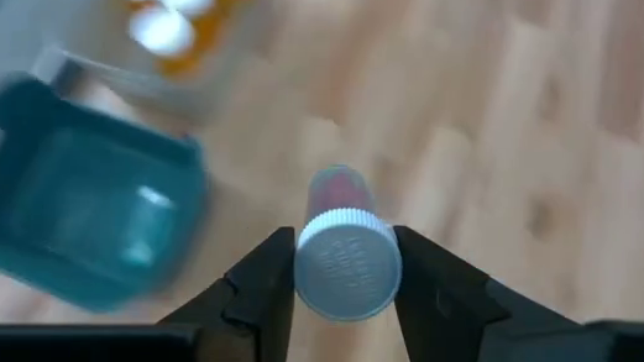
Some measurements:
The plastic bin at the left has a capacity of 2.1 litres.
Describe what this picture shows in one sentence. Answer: A black gripper holds a small capped bottle with reddish contents above a wooden surface, with a teal bin and a pale container of orange, white-topped items blurred at the left.
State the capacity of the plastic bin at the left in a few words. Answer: 2.1 litres
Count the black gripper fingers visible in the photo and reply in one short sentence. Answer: There are two black gripper fingers.
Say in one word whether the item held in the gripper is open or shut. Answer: Shut
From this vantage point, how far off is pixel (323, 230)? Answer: 9.2 cm
